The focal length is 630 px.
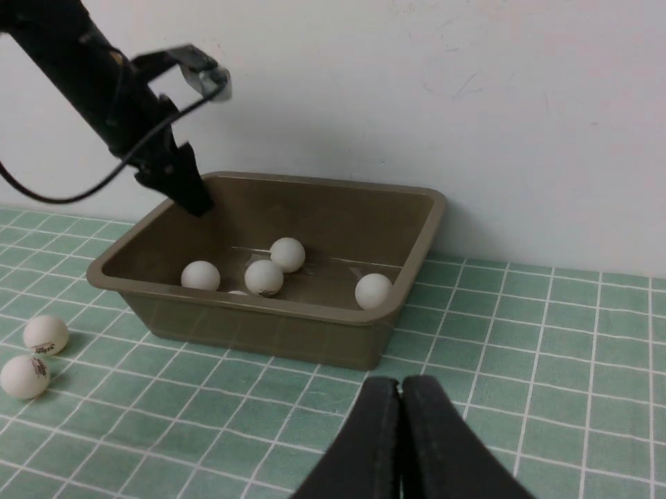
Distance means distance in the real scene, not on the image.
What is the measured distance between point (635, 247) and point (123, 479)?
53.4 centimetres

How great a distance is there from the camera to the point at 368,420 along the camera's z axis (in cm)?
9.5

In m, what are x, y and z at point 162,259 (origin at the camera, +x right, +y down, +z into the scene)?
(-0.183, 0.011, 0.697)

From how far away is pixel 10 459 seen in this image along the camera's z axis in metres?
0.551

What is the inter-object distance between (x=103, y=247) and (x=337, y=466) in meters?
0.814

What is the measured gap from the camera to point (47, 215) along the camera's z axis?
0.937m

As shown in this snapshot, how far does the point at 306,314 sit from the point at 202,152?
33.9 cm

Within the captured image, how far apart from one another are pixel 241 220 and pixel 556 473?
46.3cm

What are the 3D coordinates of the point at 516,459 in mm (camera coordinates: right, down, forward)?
(143, 164, 479)

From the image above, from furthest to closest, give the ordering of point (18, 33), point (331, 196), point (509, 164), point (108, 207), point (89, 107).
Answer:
point (108, 207)
point (331, 196)
point (509, 164)
point (89, 107)
point (18, 33)

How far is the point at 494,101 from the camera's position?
0.613 metres

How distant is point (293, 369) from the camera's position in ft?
1.962

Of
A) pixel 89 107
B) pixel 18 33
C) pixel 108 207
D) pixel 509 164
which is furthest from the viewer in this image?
pixel 108 207

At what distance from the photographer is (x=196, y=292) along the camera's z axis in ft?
1.882

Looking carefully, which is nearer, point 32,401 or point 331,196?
point 32,401

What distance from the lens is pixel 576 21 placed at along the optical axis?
1.785 ft

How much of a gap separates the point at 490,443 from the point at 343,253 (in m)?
0.309

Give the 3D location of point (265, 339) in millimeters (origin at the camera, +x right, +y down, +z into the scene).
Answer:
(-63, 85, 597)

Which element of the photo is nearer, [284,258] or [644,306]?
[644,306]

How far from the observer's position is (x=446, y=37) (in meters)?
0.596

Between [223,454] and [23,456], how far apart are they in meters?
0.173

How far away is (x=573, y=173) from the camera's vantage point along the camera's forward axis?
2.043 ft

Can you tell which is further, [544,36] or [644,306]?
[644,306]
